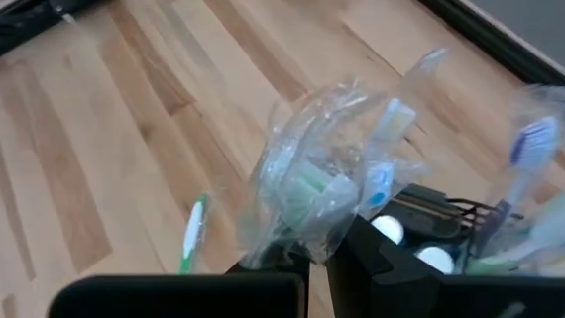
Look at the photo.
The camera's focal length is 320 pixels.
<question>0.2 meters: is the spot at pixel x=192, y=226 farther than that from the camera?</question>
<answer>yes</answer>
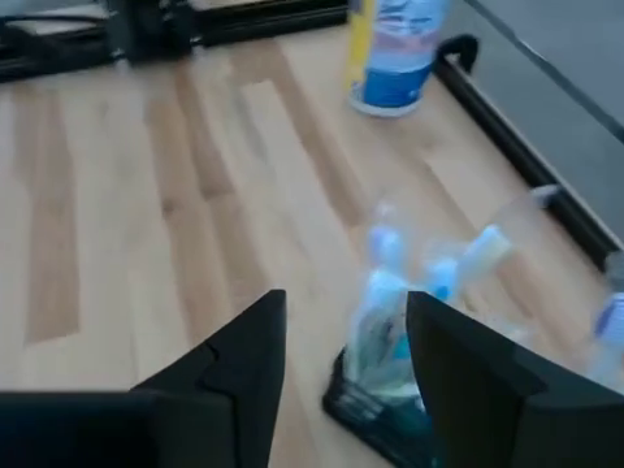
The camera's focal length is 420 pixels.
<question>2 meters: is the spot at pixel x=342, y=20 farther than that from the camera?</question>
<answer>no</answer>
